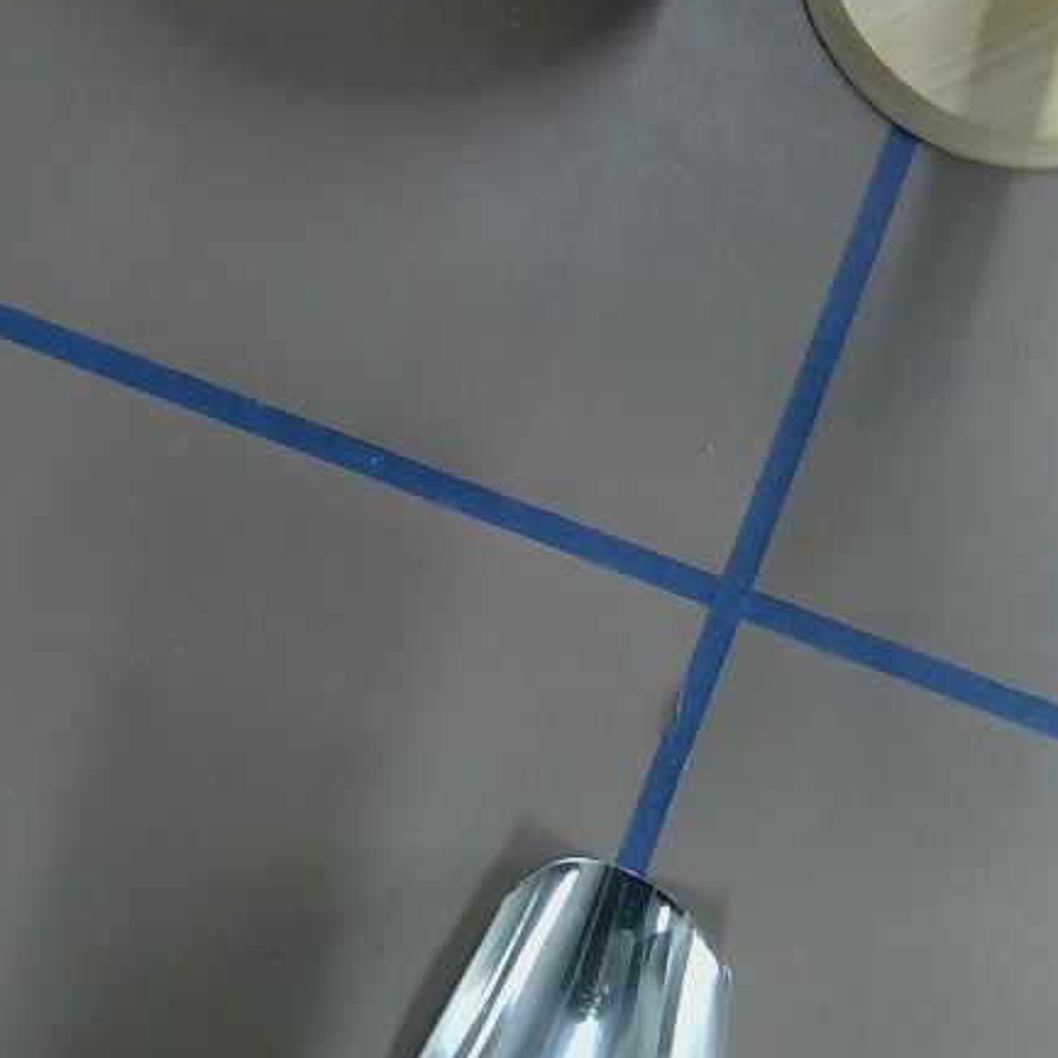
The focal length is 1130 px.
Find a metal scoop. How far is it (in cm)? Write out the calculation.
Location: (580, 1029)
Edge pixels: (450, 1000), (726, 1000)
Size in pixels = 726 - 450 = 276 px
Real size: about 8.2 cm
Depth = focal length * real size / size in pixels = 1130 * 8.2 / 276 = 33.6 cm
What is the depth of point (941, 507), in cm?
35.1
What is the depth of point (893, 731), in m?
0.35
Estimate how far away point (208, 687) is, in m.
0.34
